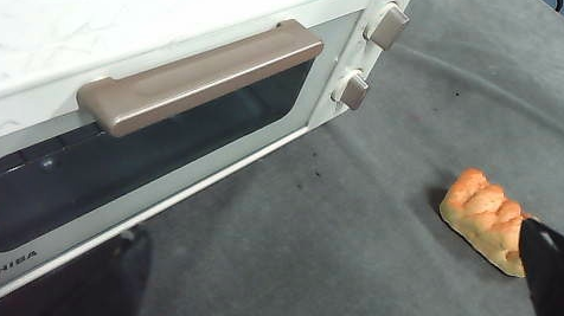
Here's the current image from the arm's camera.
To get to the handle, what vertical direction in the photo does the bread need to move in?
up

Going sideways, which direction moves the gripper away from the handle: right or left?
right

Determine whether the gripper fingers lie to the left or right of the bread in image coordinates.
left

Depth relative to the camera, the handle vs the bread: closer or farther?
closer

